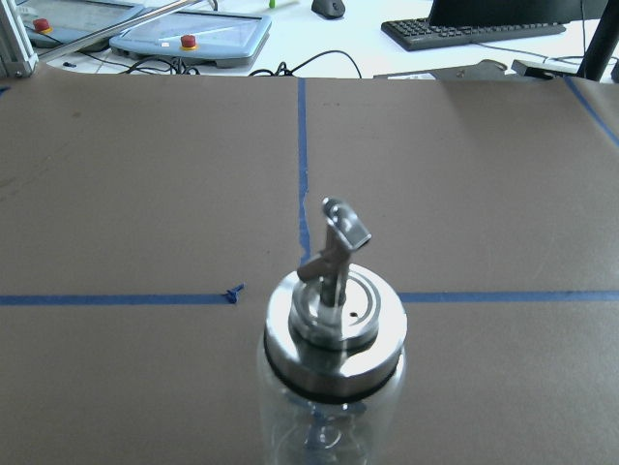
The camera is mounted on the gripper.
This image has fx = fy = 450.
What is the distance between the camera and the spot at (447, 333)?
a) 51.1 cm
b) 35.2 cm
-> b
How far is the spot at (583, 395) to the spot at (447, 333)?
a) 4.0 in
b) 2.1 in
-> a
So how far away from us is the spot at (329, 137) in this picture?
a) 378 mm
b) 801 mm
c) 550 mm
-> c
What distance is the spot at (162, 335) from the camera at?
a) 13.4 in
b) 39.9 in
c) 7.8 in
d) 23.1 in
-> a
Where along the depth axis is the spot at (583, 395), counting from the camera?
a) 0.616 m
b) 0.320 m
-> b
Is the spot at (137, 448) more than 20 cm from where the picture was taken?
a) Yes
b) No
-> a
